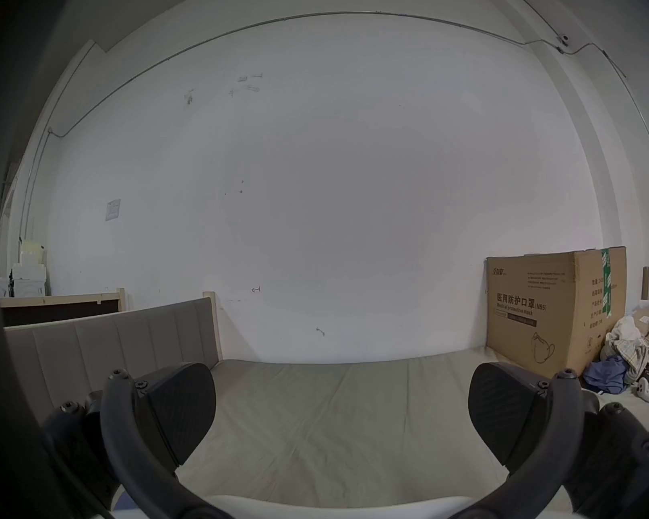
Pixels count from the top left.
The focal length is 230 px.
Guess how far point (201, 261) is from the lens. Close to 47.9 inches.
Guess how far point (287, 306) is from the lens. Close to 45.6 inches.
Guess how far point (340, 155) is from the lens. Close to 45.5 inches.
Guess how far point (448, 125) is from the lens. Close to 43.0 inches.
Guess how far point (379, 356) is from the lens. Close to 43.1 inches.
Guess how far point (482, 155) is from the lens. Close to 41.9 inches.
